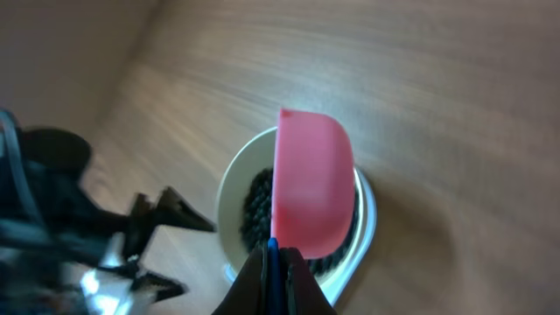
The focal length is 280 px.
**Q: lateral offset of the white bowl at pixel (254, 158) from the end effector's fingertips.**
29 mm left, roughly.

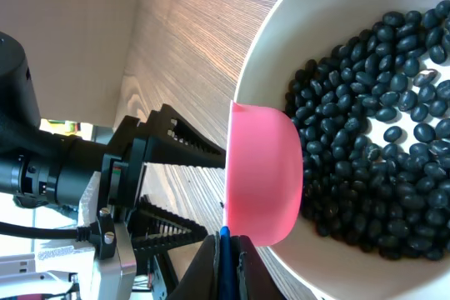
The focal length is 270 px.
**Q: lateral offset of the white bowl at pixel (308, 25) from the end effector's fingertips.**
49 mm right, roughly.

